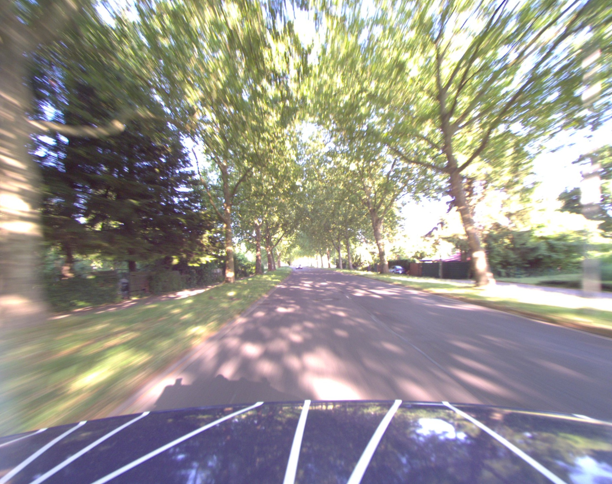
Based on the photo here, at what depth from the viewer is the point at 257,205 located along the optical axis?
80.7 feet

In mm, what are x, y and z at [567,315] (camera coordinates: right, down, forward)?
(6437, 1817, 6438)

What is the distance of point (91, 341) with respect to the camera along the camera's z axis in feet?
16.9

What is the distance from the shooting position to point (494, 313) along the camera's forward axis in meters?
7.71

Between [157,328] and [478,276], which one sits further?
[478,276]

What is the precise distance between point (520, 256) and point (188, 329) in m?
25.0

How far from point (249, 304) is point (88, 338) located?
538 cm

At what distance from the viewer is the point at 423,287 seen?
559 inches

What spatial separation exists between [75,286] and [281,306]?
1030 cm

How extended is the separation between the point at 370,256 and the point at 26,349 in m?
56.2

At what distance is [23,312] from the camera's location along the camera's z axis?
5277mm

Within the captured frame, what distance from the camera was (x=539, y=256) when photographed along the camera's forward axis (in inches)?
894

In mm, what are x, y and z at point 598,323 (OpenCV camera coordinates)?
(6420, 1800, 5700)

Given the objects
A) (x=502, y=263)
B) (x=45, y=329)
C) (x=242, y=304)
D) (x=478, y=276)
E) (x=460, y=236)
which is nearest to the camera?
(x=45, y=329)

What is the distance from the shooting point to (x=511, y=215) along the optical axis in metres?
21.2

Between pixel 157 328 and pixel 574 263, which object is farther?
pixel 574 263

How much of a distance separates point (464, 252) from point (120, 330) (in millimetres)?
23771

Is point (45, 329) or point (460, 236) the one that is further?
point (460, 236)

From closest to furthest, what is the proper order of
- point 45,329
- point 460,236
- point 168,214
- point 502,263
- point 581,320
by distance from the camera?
point 45,329
point 581,320
point 168,214
point 460,236
point 502,263

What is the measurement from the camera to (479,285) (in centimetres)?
1185

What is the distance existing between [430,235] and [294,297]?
69.6ft

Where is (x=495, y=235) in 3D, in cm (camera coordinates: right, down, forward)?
(1415, -47, 2012)

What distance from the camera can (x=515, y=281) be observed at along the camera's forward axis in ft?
63.6
